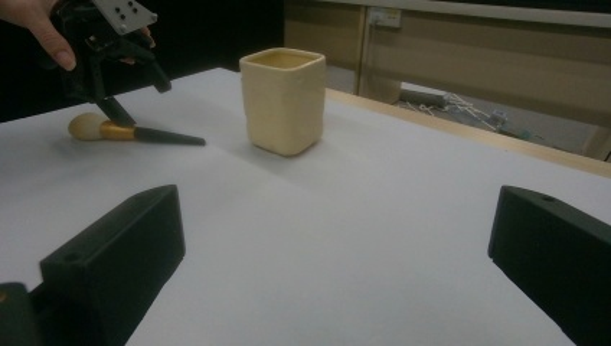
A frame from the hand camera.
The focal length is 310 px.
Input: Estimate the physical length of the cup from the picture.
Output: Approx. 5.4 in.
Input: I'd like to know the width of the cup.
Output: Approx. 3.7 in.
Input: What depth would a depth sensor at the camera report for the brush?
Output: Approx. 16.0 in.
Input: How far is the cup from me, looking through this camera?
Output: Approx. 13.3 in.
